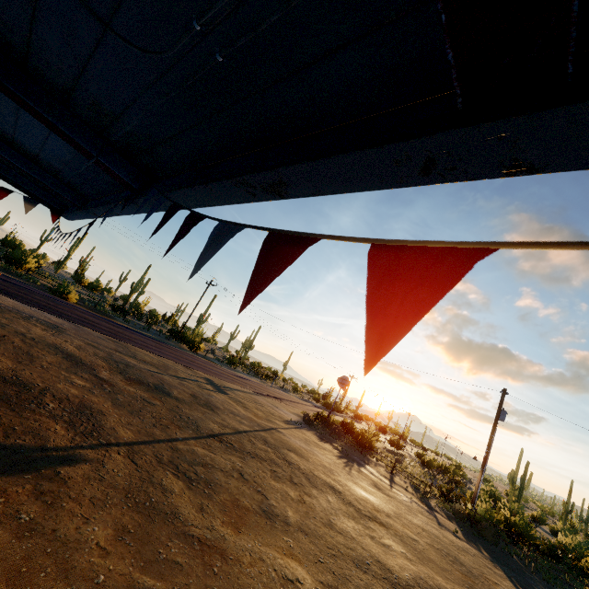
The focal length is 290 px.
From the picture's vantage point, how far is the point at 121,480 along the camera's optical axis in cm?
536

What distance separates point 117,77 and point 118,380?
1087cm

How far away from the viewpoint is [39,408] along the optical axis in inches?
250

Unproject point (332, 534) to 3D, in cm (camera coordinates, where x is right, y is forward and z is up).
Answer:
(97, 745, -606)

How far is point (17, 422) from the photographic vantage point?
18.1 ft

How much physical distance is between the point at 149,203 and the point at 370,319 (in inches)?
132

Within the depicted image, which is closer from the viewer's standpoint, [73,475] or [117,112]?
[117,112]

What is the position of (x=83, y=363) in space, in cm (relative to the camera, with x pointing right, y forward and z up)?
(-741, 1034, -241)

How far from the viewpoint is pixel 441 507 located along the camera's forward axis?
17.8 metres

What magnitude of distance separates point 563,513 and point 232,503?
7894cm

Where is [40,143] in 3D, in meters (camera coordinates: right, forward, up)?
(-3.58, 4.16, 2.14)

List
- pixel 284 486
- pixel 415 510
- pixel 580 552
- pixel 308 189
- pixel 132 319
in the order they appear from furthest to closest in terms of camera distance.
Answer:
pixel 132 319
pixel 580 552
pixel 415 510
pixel 284 486
pixel 308 189

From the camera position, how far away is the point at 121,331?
2005 centimetres

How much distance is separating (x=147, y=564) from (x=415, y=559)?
8.04 meters

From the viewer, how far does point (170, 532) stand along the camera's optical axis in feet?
15.7

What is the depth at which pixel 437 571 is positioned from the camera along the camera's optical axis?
8.35m

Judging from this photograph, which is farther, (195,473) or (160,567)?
(195,473)

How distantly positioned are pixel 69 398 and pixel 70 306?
52.4 feet

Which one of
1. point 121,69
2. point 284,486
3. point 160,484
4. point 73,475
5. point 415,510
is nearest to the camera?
point 121,69

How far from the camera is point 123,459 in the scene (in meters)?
6.07

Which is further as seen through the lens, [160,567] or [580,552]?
[580,552]

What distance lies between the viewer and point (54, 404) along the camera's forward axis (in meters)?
6.79

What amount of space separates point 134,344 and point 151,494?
14073 mm
